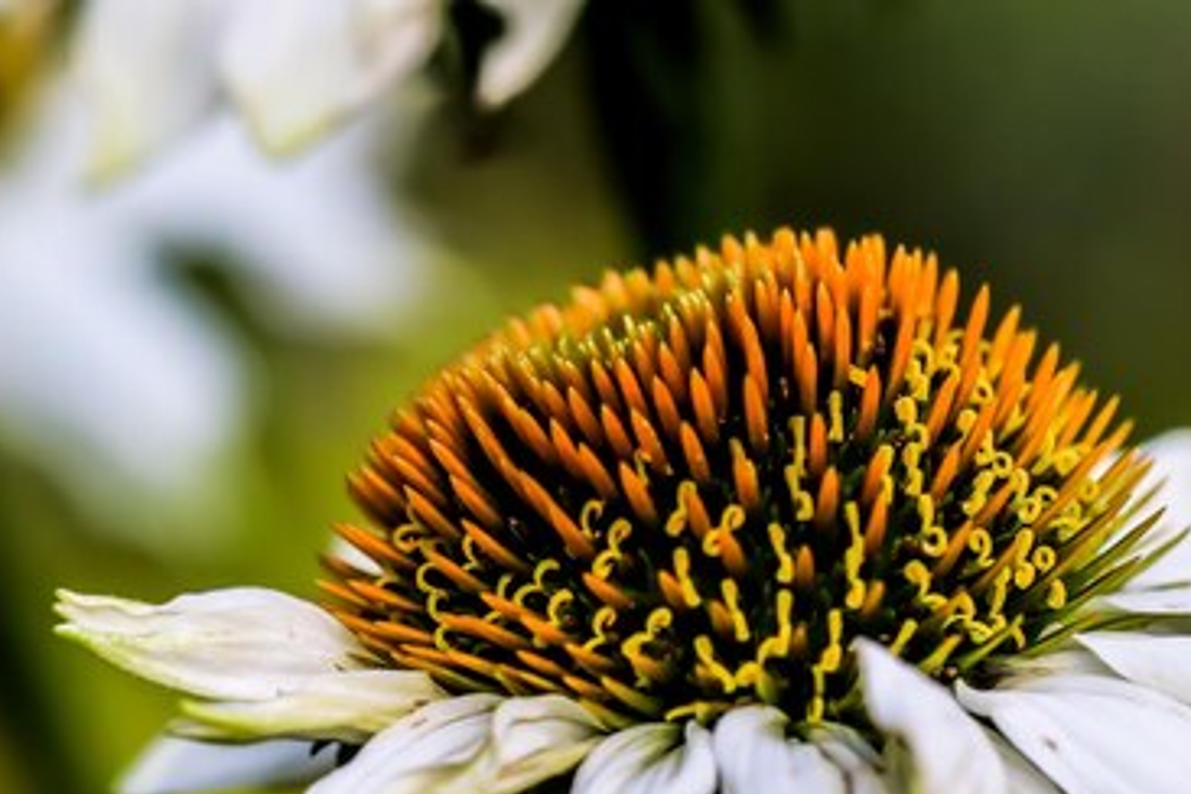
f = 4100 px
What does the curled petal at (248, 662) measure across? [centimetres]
0.6 centimeters

